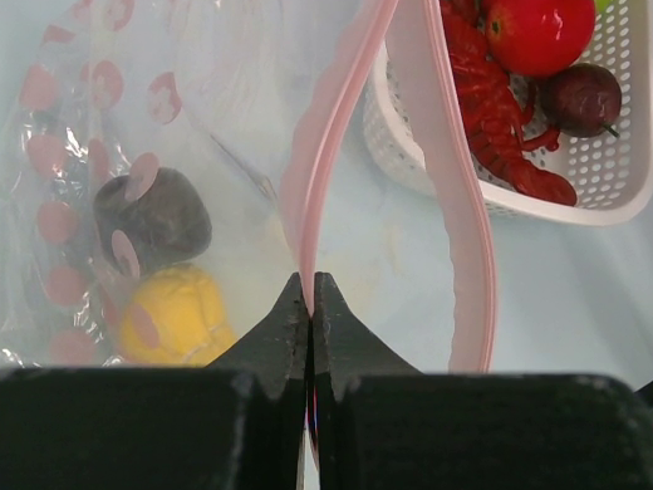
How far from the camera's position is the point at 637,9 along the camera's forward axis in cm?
41.5

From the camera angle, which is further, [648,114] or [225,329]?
[648,114]

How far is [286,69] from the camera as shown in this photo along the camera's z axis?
14.15 inches

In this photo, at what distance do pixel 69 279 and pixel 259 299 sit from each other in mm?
118

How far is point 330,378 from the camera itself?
0.242 ft

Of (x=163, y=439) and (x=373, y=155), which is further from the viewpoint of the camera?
(x=373, y=155)

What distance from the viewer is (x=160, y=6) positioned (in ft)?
1.146

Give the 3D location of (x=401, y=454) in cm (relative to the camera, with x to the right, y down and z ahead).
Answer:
(0.5, 1.3, 3.2)

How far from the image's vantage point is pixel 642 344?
439 mm

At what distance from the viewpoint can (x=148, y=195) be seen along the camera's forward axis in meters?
0.312

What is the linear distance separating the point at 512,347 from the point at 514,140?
16.6cm

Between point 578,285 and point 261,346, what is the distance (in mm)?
409

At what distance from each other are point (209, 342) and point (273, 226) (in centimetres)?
9.1

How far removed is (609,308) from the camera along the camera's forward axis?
43.6 cm

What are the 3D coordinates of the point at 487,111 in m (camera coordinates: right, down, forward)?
(0.129, -0.108, 0.392)

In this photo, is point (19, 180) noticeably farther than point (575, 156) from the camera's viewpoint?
No

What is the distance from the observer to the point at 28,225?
0.996 ft

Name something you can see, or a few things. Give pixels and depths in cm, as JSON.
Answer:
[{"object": "basket", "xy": [614, 196], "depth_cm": 39.0}, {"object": "dark round fruit", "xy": [155, 215], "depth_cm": 30.9}]
